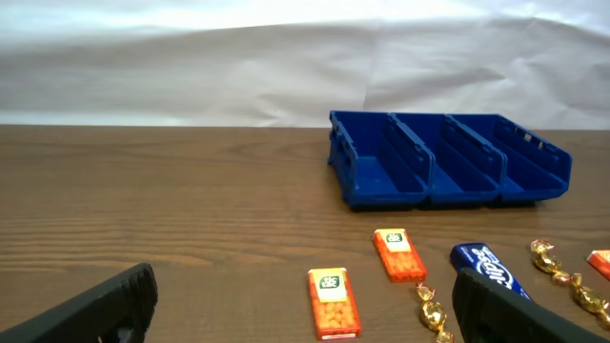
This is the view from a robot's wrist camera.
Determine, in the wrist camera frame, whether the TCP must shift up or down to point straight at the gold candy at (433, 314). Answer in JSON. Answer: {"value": "down"}
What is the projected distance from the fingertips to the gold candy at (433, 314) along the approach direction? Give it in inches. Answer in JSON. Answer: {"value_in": 4.9}
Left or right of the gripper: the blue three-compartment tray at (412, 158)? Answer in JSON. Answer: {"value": "right"}
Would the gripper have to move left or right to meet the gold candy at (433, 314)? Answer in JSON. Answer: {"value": "right"}
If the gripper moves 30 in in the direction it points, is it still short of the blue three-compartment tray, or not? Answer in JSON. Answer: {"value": false}
